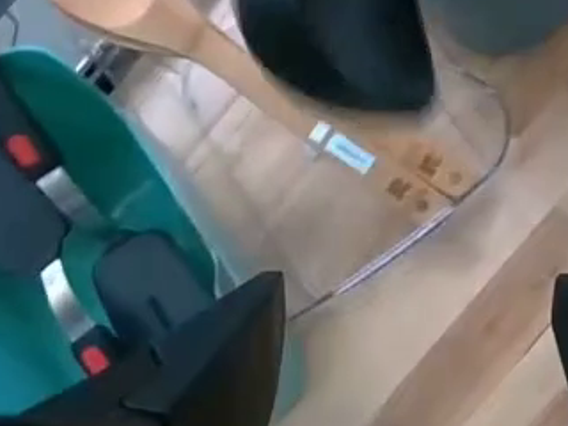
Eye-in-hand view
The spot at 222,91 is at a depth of seventeen inches.
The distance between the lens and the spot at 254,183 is sixteen inches.
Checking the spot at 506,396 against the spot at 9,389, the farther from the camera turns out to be the spot at 9,389.
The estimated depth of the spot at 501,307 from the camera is thirteen inches.
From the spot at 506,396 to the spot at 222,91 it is eleven inches.
